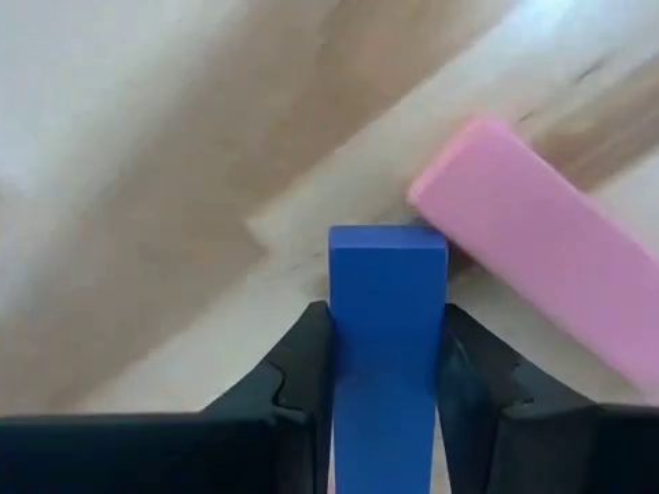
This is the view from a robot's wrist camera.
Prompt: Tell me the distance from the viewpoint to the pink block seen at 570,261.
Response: roughly 101 millimeters

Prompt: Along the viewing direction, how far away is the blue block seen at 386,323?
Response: roughly 98 millimeters

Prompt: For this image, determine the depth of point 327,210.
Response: roughly 119 millimeters

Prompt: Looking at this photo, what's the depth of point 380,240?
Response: roughly 97 millimeters

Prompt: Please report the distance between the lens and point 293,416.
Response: roughly 57 millimeters

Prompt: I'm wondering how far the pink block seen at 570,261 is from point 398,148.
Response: roughly 48 millimeters

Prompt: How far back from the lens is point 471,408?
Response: roughly 71 millimeters

